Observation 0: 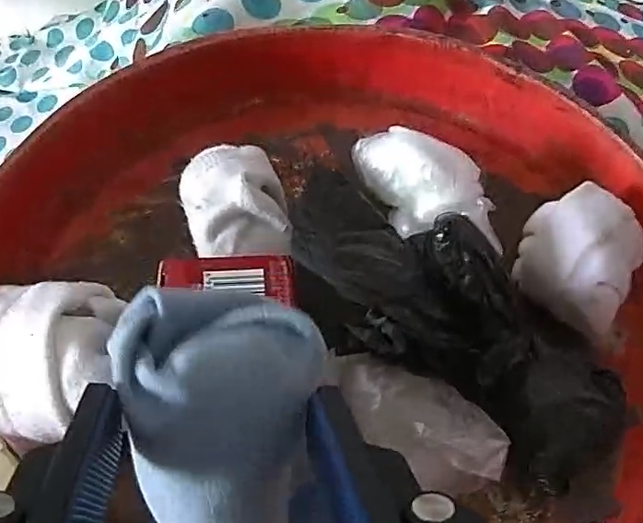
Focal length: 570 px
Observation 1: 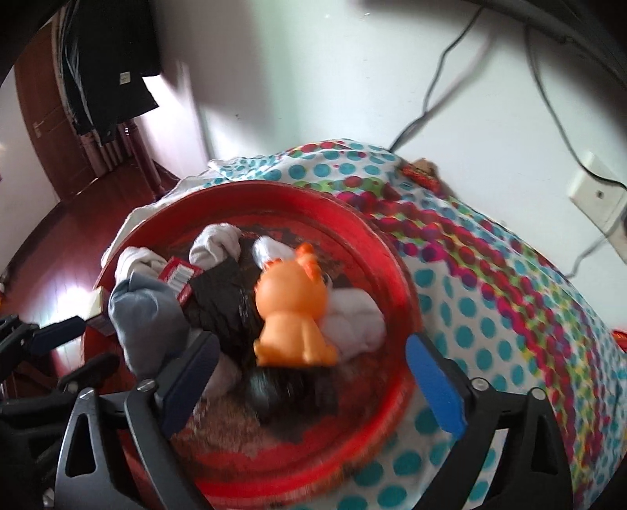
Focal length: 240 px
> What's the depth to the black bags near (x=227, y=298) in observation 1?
Close to 16.9 cm.
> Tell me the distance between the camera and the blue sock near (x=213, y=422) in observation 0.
11.5 cm, roughly.
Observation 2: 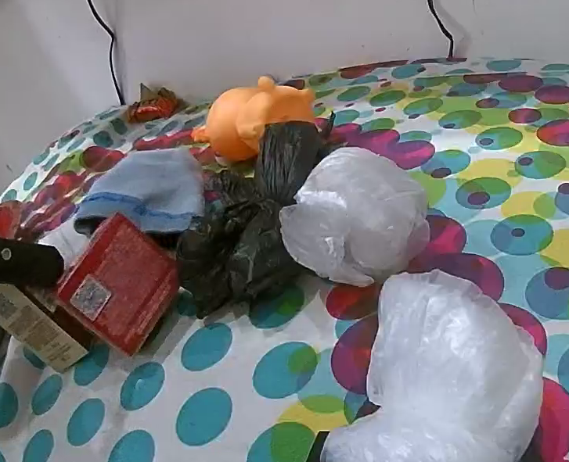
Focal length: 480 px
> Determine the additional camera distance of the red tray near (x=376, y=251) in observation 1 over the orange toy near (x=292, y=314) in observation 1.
Just about 8.7 cm.
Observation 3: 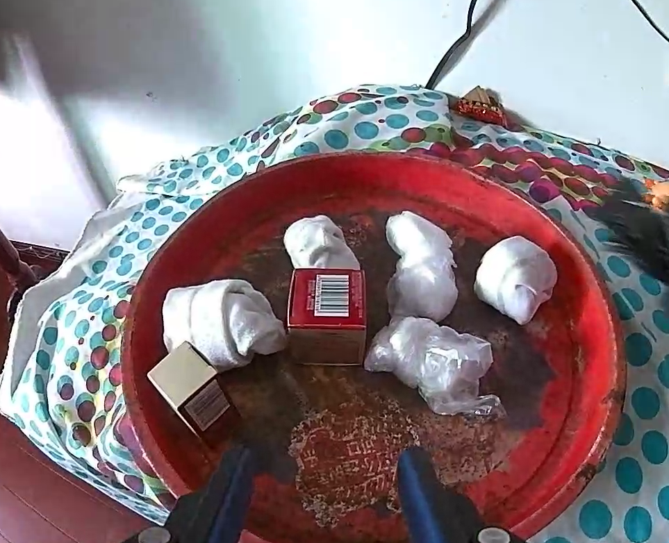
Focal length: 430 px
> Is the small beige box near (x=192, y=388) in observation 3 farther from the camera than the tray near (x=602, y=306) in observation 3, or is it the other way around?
The tray, by depth.
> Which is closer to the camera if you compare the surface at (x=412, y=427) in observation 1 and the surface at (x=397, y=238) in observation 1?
Should be the surface at (x=412, y=427) in observation 1.
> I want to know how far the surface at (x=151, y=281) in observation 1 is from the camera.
14.9 cm.
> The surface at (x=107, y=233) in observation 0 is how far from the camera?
Around 23.9 cm.
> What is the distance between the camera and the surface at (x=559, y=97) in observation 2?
It's roughly 24.1 cm from the lens.
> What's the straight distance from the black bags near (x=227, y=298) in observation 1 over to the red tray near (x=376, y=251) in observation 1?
14.4 cm or so.
